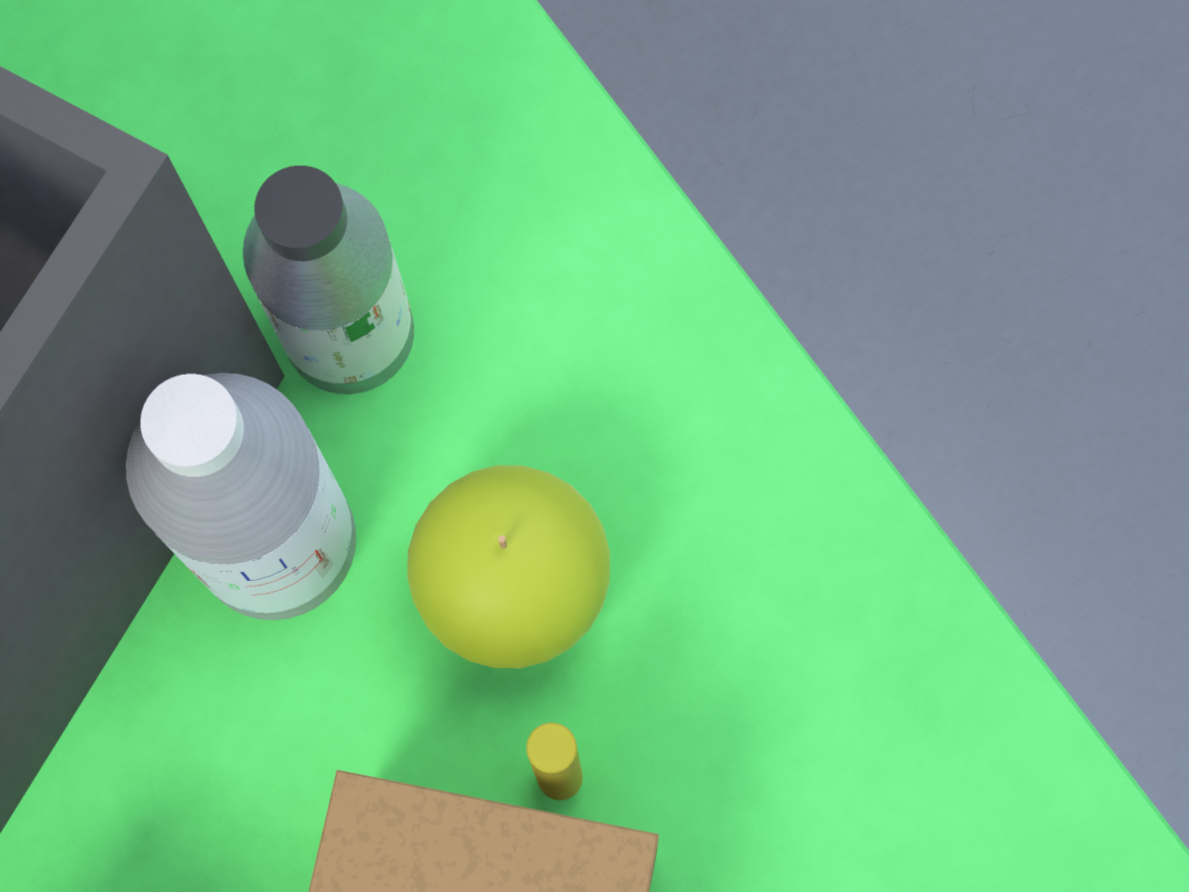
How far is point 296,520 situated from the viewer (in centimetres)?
71.7

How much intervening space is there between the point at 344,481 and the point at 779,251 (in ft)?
3.034

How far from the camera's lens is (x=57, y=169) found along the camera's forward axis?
2.177 feet

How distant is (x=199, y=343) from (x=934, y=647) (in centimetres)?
29.8

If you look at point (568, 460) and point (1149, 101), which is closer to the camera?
point (568, 460)

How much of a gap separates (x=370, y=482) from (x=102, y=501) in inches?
5.27

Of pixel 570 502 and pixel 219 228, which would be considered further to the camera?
pixel 219 228

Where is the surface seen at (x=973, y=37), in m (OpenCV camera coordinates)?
(0.312, -0.337, 1.754)

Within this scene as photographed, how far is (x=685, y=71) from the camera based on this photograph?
1.751 m

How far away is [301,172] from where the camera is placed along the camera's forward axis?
724 mm

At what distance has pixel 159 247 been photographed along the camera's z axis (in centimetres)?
66.1

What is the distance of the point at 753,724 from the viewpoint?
0.804 m

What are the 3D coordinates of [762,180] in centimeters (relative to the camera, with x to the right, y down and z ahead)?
(13.6, -21.4, 172.4)

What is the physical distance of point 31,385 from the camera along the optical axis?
623 millimetres

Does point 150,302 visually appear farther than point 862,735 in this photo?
No

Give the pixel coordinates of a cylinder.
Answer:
(555, 760)

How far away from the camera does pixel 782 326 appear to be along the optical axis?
0.846m

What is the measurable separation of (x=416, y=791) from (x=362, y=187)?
26.7cm
